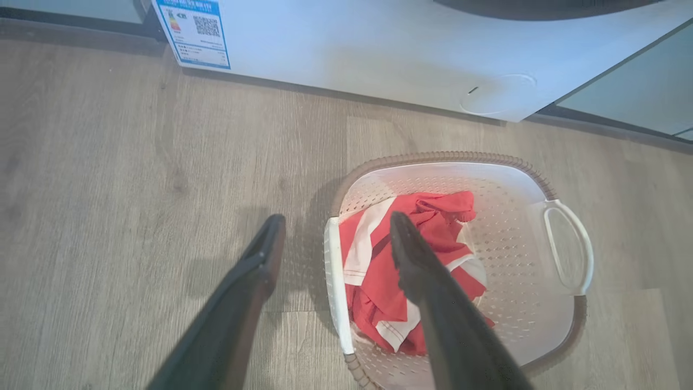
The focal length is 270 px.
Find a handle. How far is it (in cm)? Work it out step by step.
Location: (578, 290)
Endpoints: (559, 200), (584, 295)
Size in the image = √((584 − 559)² + (295 − 200)²) = 98 px
True size ≈ 11.0 cm
Depth = focal length × true size ÷ size in the image = 270 × 11.0 ÷ 98 = 30.3 cm
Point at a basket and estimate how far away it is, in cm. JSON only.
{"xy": [533, 304], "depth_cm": 33.2}
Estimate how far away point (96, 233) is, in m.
0.321
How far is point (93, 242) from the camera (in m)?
0.317
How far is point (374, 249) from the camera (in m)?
0.341
